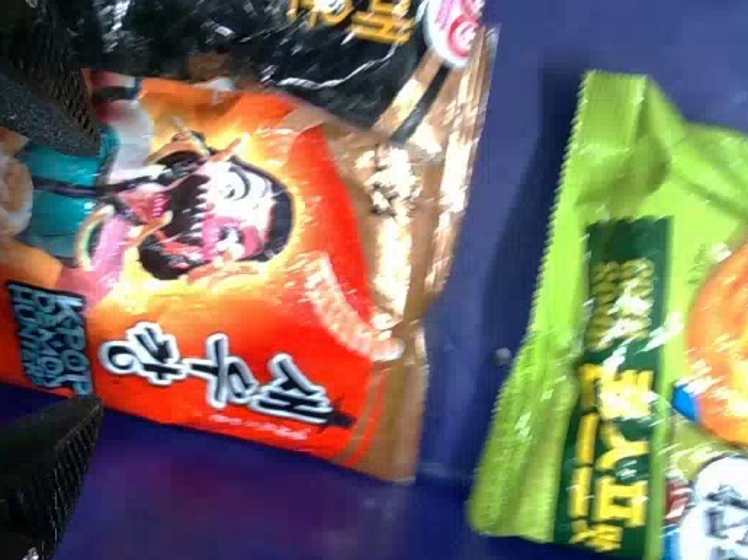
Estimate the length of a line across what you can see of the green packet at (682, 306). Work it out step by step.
True size ≈ 14.5 cm
Endpoints: (620, 557), (727, 131)
Size in the image = √((727 − 620)² + (557 − 131)²) = 439 px
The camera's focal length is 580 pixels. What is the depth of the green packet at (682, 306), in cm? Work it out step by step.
Depth = focal length × true size ÷ size in the image = 580 × 14.5 ÷ 439 = 19.2 cm
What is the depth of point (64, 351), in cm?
24.1
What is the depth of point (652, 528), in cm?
18.5
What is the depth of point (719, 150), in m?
0.179
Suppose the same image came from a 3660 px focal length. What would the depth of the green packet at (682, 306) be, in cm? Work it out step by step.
Depth = focal length × true size ÷ size in the image = 3660 × 14.5 ÷ 439 = 120.9 cm
